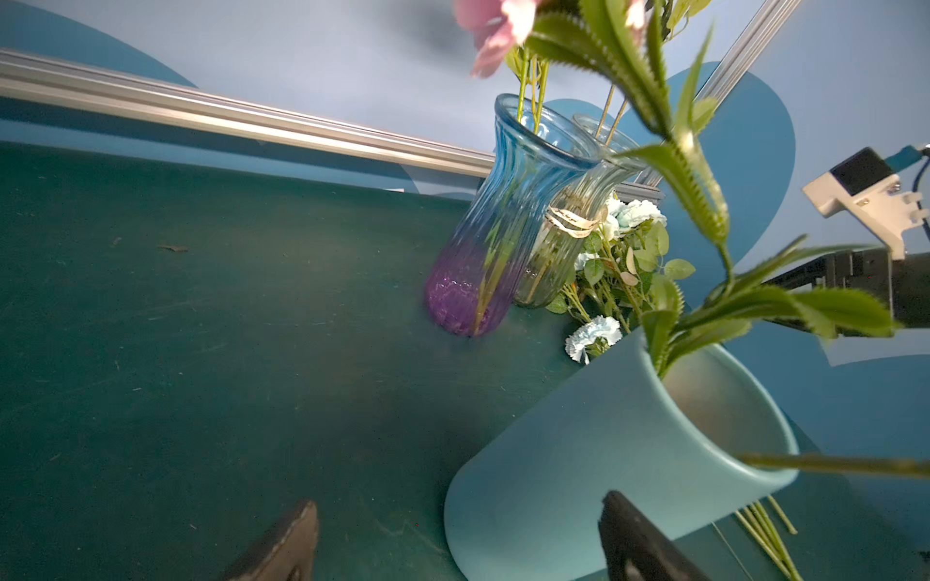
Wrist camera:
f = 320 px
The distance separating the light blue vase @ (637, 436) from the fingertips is 71 millimeters.
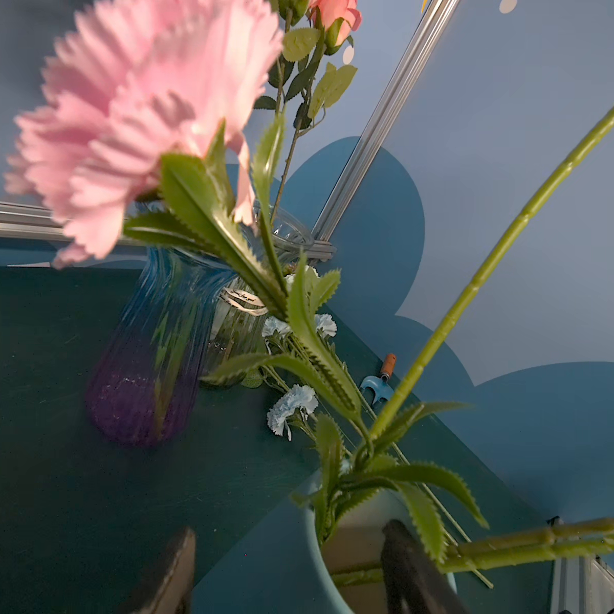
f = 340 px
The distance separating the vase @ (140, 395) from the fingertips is 247 millimeters.
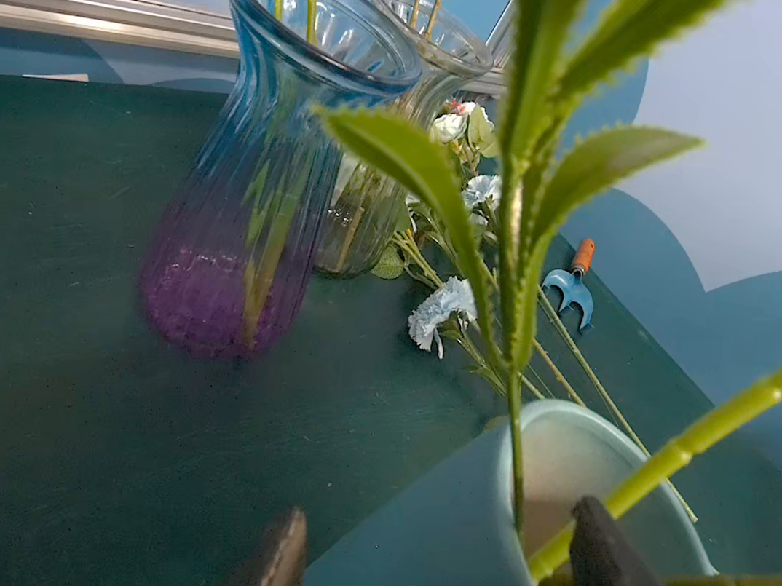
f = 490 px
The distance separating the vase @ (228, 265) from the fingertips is 223 millimeters.
